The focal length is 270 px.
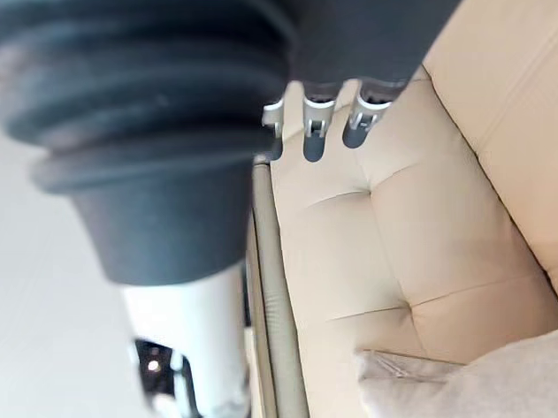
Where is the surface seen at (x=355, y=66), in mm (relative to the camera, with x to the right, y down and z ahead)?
(21, -38, 73)

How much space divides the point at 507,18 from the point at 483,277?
0.31 meters

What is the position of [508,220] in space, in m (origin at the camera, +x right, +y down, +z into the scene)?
(0.311, 0.016, 0.369)

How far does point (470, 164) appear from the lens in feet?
1.37

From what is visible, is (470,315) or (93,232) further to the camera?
(470,315)

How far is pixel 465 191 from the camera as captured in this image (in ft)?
1.33

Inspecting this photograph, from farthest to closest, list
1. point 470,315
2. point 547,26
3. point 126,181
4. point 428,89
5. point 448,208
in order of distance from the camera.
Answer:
point 428,89
point 448,208
point 470,315
point 547,26
point 126,181

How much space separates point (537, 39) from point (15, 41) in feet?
1.40

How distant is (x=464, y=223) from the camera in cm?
38.7

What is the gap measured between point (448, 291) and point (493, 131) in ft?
0.73

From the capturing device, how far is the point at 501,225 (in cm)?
36.9

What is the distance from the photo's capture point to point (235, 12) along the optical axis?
0.05 m

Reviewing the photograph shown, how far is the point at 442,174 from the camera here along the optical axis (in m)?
0.43

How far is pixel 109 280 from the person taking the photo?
0.06 metres

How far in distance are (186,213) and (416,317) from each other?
39.4 centimetres

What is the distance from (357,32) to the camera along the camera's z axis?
0.07 metres

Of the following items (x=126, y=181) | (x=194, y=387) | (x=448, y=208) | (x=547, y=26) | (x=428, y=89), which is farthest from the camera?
(x=428, y=89)

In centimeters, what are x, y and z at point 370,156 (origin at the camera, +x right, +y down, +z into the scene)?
(17.2, -9.8, 51.1)

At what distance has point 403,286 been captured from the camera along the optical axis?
386 millimetres

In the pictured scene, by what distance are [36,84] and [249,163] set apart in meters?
0.04

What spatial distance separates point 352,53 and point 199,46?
0.138 ft

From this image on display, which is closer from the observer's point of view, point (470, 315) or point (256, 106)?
point (256, 106)

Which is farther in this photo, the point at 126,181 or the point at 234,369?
the point at 234,369
